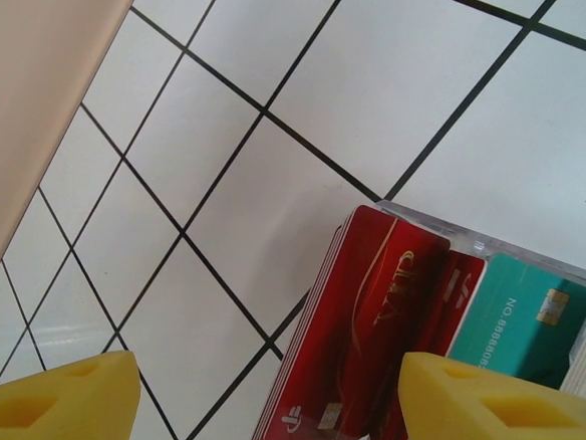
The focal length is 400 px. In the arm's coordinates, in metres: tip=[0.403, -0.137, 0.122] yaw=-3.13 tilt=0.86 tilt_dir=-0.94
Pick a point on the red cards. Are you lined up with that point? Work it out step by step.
Red cards: pixel (365, 324)
Going straight down, the gripper lands at: (352, 351)
Error right in the picture ≈ 0.004 m
Error up in the picture ≈ 0.009 m
Picture right, in the arm's axes = (cos(yaw), sin(yaw)) = (cos(-3.13), sin(-3.13)) = (-1.000, -0.012)
Picture up, in the arm's axes = (-sin(yaw), cos(yaw)) = (0.012, -1.000)
Move = error right × picture right + error up × picture up = 0.004 × (-1.000, -0.012) + 0.009 × (0.012, -1.000) = (-0.004, -0.009) m
Goal = tip + move = (0.403, -0.137) + (-0.004, -0.009) = (0.399, -0.146) m
Distance to move = √((-0.004)² + (-0.009)²) = 0.010 m
Lined up (within 0.02 m)? 0.010 < 0.02, so yes
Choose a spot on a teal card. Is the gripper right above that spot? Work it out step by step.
Teal card: pixel (521, 324)
Going straight down, the gripper lands at: (352, 351)
Error right in the picture ≈ 0.049 m
Error up in the picture ≈ 0.009 m
Picture right, in the arm's axes = (cos(yaw), sin(yaw)) = (cos(-3.13), sin(-3.13)) = (-1.000, -0.012)
Picture up, in the arm's axes = (-sin(yaw), cos(yaw)) = (0.012, -1.000)
Move = error right × picture right + error up × picture up = 0.049 × (-1.000, -0.012) + 0.009 × (0.012, -1.000) = (-0.049, -0.010) m
Goal = tip + move = (0.403, -0.137) + (-0.049, -0.010) = (0.354, -0.147) m
Distance to move = √((-0.049)² + (-0.010)²) = 0.050 m
Lined up (within 0.02 m)? 0.050 ≥ 0.02, so no
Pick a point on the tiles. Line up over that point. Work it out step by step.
Tiles: pixel (235, 134)
Going straight down, the gripper lands at: (352, 351)
Error right in the picture ≈ -0.099 m
Error up in the picture ≈ 0.126 m
Picture right, in the arm's axes = (cos(yaw), sin(yaw)) = (cos(-3.13), sin(-3.13)) = (-1.000, -0.012)
Picture up, in the arm's axes = (-sin(yaw), cos(yaw)) = (0.012, -1.000)
Move = error right × picture right + error up × picture up = -0.099 × (-1.000, -0.012) + 0.126 × (0.012, -1.000) = (0.101, -0.125) m
Goal = tip + move = (0.403, -0.137) + (0.101, -0.125) = (0.504, -0.262) m
Distance to move = √(0.101² + (-0.125)²) = 0.161 m
Lined up before moving (within 0.02 m)? 0.161 ≥ 0.02, so no
